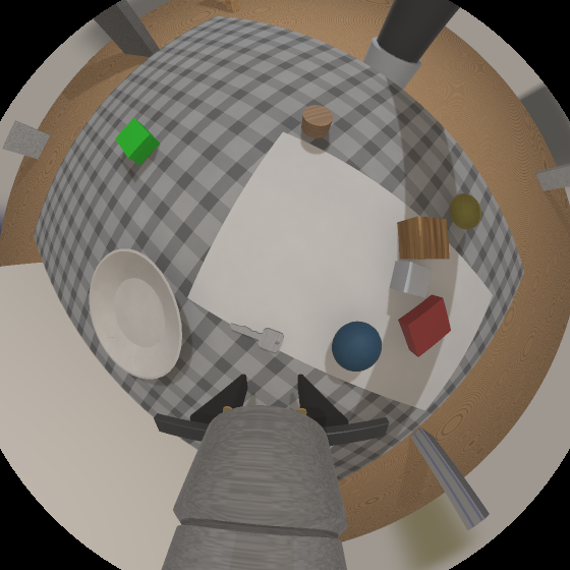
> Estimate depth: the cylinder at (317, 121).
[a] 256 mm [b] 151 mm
[b] 151 mm
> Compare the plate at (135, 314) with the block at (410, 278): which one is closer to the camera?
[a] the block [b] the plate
[a] the block
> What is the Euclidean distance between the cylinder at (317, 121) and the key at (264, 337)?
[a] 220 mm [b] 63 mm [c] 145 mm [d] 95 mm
[a] 220 mm
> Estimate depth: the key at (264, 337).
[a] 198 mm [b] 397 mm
[a] 198 mm
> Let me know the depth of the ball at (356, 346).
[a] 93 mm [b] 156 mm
[b] 156 mm
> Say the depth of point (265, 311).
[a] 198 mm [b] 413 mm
[a] 198 mm
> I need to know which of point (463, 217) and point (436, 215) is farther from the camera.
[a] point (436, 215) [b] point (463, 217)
[a] point (436, 215)
